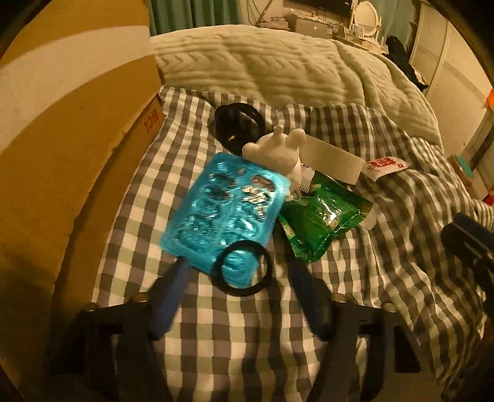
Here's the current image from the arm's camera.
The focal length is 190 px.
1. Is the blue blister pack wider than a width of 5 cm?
yes
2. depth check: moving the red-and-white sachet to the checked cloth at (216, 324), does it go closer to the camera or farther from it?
closer
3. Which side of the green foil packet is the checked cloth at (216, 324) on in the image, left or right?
left
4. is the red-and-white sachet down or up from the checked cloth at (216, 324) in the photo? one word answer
up
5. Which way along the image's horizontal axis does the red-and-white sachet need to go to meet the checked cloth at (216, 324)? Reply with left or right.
left
